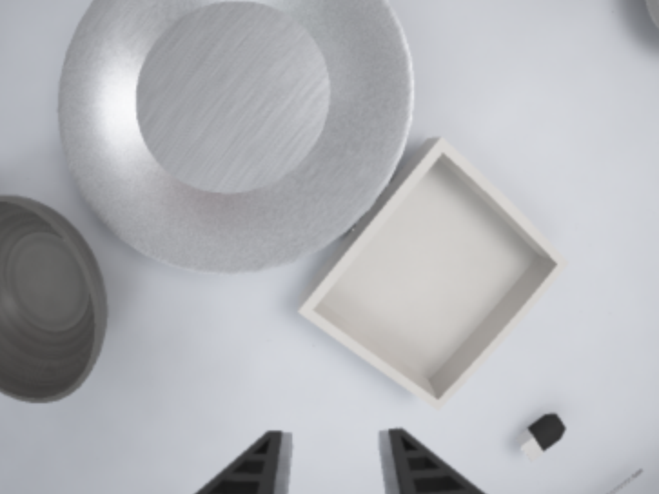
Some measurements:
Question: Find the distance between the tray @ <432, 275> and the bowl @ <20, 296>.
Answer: 22.7 cm or so.

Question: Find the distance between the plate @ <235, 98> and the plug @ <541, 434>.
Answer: 25.0 cm or so.

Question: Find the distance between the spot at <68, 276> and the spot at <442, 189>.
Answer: 19.8 cm or so.

